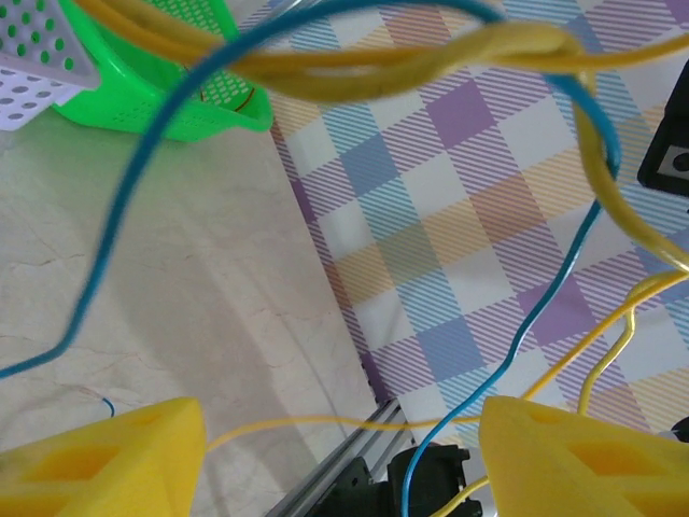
Comparing the spot at pixel (x=478, y=400) with the spot at pixel (x=297, y=498), the object at greater depth is the spot at pixel (x=478, y=400).
distance from the spot at pixel (x=131, y=287) to the spot at pixel (x=297, y=498) is roughly 25cm
The distance from the camera to the spot at pixel (x=131, y=287) comes out to 34cm.
The estimated distance from the spot at pixel (x=393, y=169) to the spot at pixel (x=478, y=400) is 41cm.
Measured point to point, the spot at pixel (x=364, y=30) and the spot at pixel (x=108, y=363) are 71cm apart.
Relative to the camera, the spot at pixel (x=393, y=169) sits at a depth of 75cm.
Depth-wise, of the spot at pixel (x=364, y=30) and the spot at pixel (x=108, y=363), the nearer is the spot at pixel (x=108, y=363).
In this image, the depth of the spot at pixel (x=281, y=302) is roughly 54cm.
